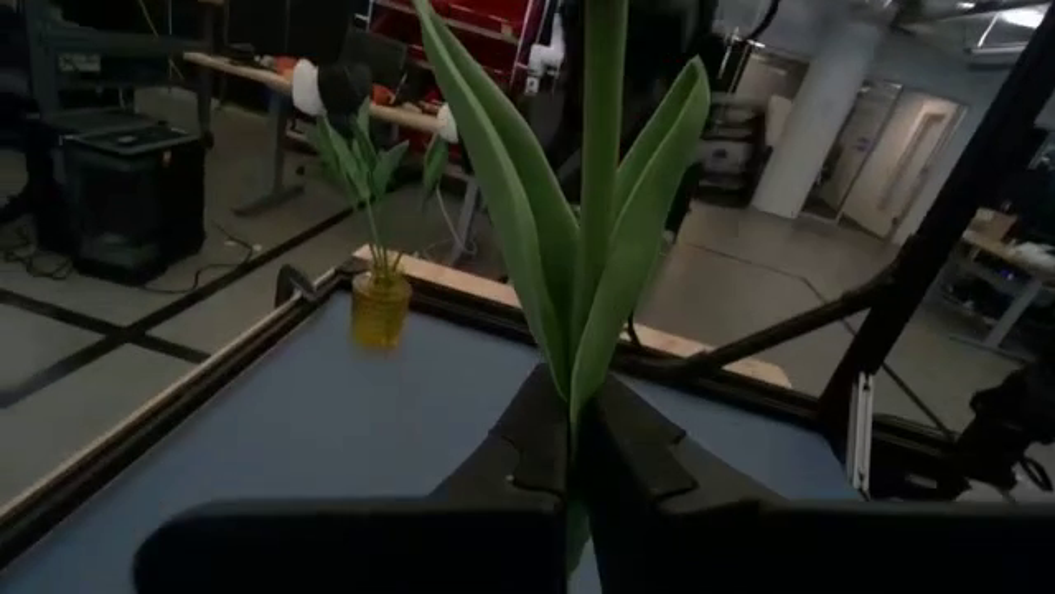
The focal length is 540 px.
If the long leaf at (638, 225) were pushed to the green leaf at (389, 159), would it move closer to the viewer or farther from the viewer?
farther
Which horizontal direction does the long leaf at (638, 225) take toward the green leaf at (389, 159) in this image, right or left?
left
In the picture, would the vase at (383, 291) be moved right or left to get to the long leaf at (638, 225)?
right
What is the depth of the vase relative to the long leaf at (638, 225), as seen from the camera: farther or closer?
farther
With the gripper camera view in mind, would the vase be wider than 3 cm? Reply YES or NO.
YES
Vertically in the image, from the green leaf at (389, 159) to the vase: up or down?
down
